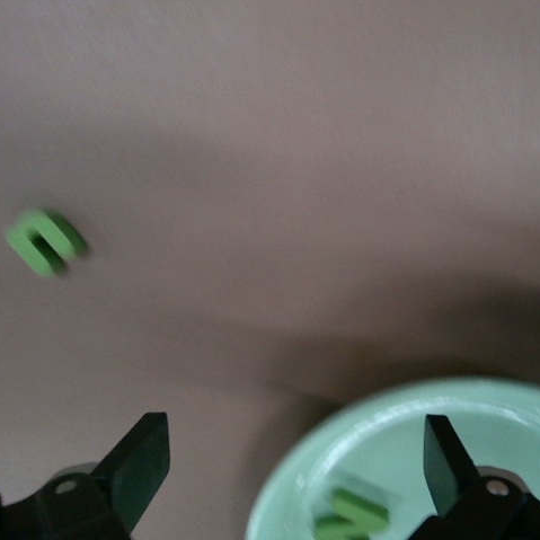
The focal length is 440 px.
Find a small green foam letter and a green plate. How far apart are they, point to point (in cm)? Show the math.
Small green foam letter: at (43, 238), depth: about 19.4 cm
Green plate: at (531, 432), depth: about 20.5 cm
Gap across the image: about 24.2 cm
Depth gap = 20.5 - 19.4 = 1.1 cm
Distance = sqrt(gap across the image^2 + depth gap^2) = sqrt(24.2^2 + 1.1^2) = 24.2 cm
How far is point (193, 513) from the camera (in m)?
0.23
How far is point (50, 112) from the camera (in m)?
0.18
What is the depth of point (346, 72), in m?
0.17
